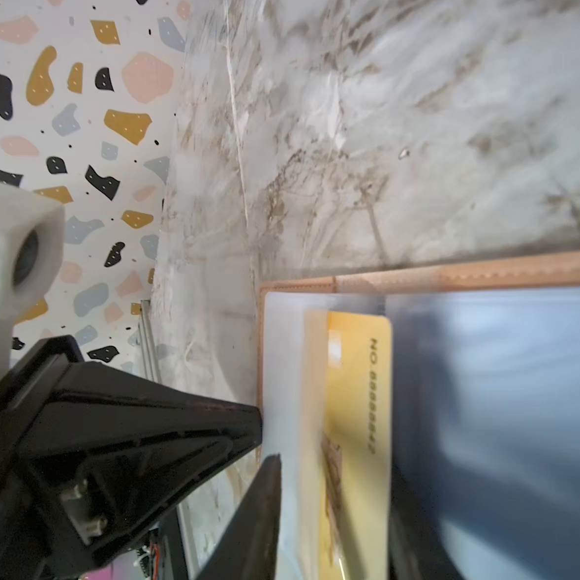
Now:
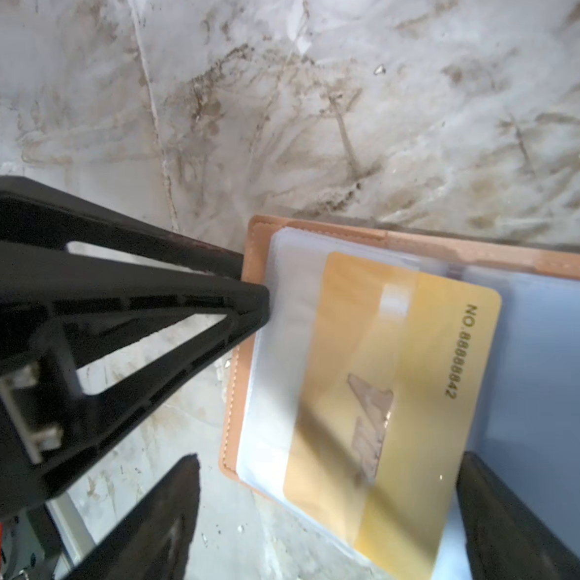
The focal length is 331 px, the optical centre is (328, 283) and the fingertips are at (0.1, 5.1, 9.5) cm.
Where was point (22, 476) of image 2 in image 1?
[80, 552]
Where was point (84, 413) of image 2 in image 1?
[123, 510]
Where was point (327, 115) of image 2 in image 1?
[359, 207]
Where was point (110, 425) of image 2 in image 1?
[139, 519]
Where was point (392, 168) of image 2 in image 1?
[420, 262]
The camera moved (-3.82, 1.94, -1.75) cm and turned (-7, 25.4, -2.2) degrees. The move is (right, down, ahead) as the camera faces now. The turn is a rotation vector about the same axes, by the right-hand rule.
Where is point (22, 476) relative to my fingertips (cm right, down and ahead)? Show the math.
Match in image 1: (80, 552)
Lens distortion: small
Without the rotation = (80, 552) rotated by (7, -25.4, 2.2) degrees = (-248, 619)
Parallax in x = -248 - 22 = -270 px
Pixels from centre = -248 - 328 = -576 px
Depth = (focal length × move right - pixels from centre × move ahead) / parallax = (331 × (-3.82) - (-576) × (-1.75)) / (-270) = (-1264.42 - 1008) / (-270) = -2272.42 / (-270) = 8.4 cm
Right of the camera ≈ -7.8 cm
Down from the camera ≈ 4.6 cm
From the fingertips = (right, down, depth) - fingertips = (-7.8, 4.6, 8.4) - (0.1, 5.1, 9.5) = (-7.9, -0.5, -1.1) cm
Between the fingers? no
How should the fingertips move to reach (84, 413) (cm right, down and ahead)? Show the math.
Match in image 1: (123, 510)
Lens distortion: small
Without the rotation = (123, 510) rotated by (7, -25.4, 2.2) degrees = (-155, 540)
Parallax in x = -155 - 84 = -239 px
Pixels from centre = -155 - 328 = -483 px
Depth = (focal length × move right - pixels from centre × move ahead) / parallax = (331 × (-3.82) - (-483) × (-1.75)) / (-239) = (-1264.42 - 845.25) / (-239) = -2109.67 / (-239) = 8.8 cm
Right of the camera ≈ -6.5 cm
Down from the camera ≈ 3.2 cm
From the fingertips = (right, down, depth) - fingertips = (-6.5, 3.2, 8.8) - (0.1, 5.1, 9.5) = (-6.6, -1.9, -0.7) cm
Between the fingers? no
